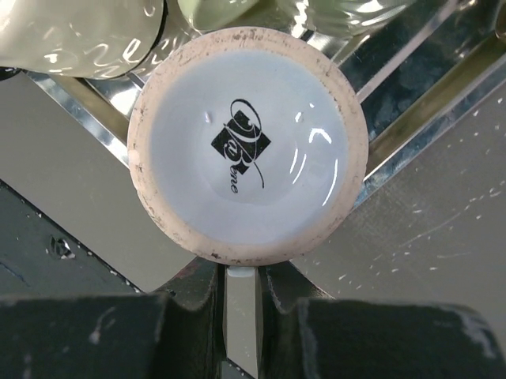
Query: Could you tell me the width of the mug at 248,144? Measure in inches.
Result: 2.6 inches
